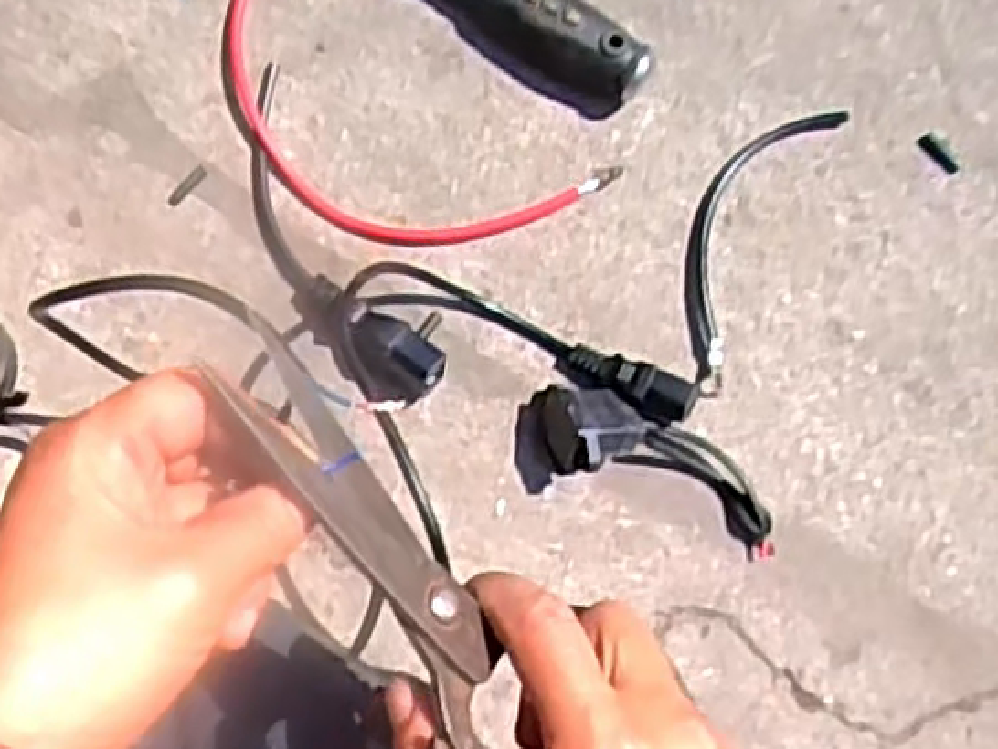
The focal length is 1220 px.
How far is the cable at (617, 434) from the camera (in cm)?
50.2
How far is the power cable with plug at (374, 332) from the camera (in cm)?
52.6
